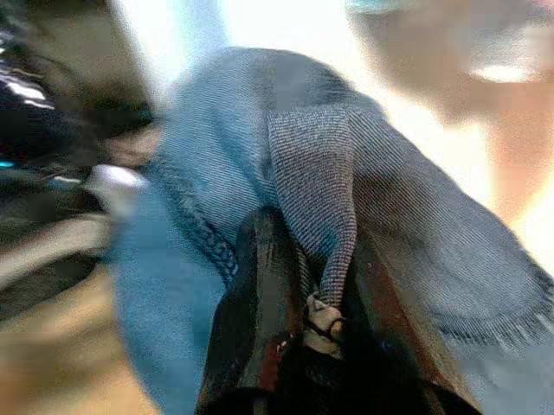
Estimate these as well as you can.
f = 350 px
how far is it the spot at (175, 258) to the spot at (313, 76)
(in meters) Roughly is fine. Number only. 0.08
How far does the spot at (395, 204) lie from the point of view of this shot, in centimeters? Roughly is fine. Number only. 10
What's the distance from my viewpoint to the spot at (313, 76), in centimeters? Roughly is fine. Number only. 12
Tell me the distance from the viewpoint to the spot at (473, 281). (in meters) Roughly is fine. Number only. 0.10
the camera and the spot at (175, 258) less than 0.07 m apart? Nope.
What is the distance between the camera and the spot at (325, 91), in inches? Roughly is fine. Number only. 4
